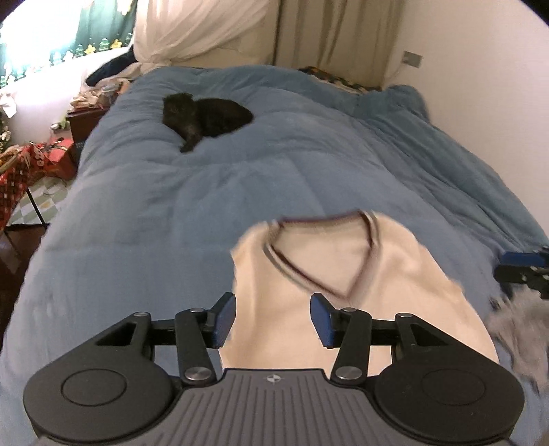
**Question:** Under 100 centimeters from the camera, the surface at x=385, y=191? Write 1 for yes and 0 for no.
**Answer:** 1

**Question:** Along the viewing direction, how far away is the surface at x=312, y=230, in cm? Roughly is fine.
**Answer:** Looking through the camera, the surface at x=312, y=230 is about 42 centimeters away.

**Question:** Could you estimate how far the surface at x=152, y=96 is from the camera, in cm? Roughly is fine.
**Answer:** The camera sees the surface at x=152, y=96 at a depth of 85 centimeters.

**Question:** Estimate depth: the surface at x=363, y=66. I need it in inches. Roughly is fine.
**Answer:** Measured from the camera, the surface at x=363, y=66 is 51 inches away.

